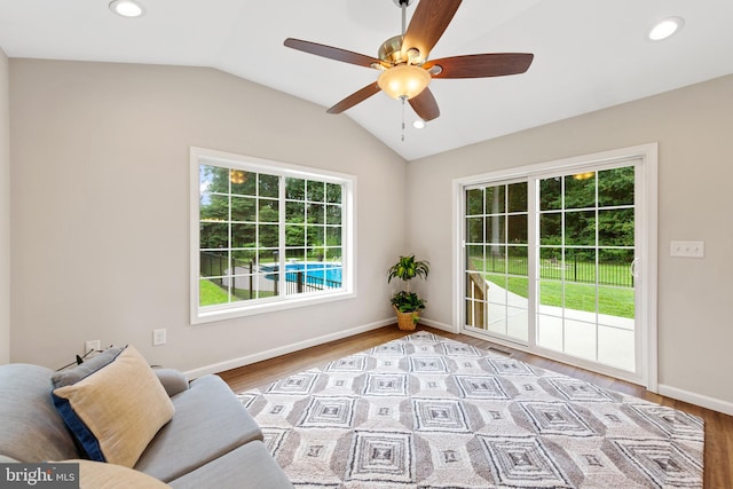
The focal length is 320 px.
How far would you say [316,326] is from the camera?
3736mm

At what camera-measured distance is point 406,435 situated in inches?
80.7

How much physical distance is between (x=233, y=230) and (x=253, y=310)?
0.84 m

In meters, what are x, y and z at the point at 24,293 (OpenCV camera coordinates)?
(-2.39, 0.34, 2.21)

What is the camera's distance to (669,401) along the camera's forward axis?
248cm

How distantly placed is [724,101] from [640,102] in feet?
1.60

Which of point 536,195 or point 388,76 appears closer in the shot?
point 388,76

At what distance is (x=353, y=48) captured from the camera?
8.48ft

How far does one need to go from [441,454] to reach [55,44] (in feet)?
11.8

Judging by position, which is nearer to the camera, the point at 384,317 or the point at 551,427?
the point at 551,427

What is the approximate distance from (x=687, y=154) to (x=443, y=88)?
79.9 inches

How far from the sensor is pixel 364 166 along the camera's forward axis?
13.6 ft

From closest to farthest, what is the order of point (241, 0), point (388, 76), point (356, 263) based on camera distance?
point (388, 76)
point (241, 0)
point (356, 263)

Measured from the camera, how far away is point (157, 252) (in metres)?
2.67

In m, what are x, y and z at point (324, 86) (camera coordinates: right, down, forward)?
(-0.43, -1.61, 3.22)

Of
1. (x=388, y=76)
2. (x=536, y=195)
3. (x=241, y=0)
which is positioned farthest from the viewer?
(x=536, y=195)

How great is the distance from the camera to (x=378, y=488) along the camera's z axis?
162cm

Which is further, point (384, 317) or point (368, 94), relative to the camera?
point (384, 317)

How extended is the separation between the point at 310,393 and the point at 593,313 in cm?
278

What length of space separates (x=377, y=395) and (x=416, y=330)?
185 centimetres

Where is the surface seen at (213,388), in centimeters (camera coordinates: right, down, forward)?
(-86, 82, 179)

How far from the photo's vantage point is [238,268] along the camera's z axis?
3.27 metres

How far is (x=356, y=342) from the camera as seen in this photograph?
3.81 metres
